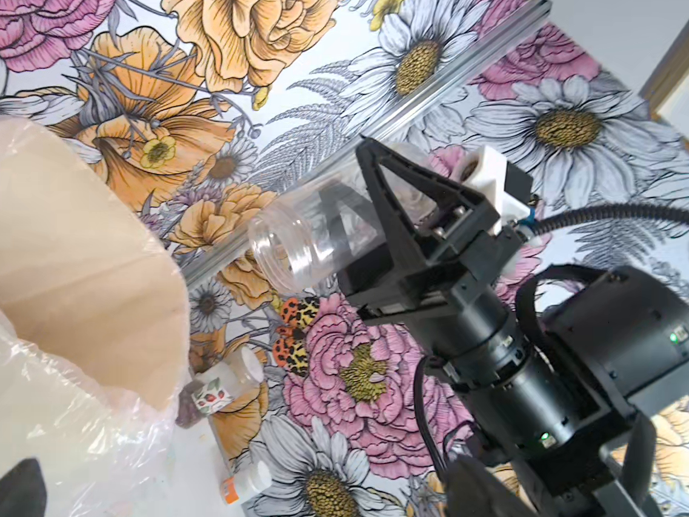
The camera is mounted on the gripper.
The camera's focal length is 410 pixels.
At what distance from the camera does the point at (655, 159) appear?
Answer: 80.6 centimeters
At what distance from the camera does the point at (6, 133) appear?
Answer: 25.4 centimeters
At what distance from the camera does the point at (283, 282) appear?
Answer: 24.8 centimeters
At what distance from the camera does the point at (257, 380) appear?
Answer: 67.6 centimeters
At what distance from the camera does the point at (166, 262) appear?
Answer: 37.4 centimeters
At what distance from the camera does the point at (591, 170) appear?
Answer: 82.1 centimeters
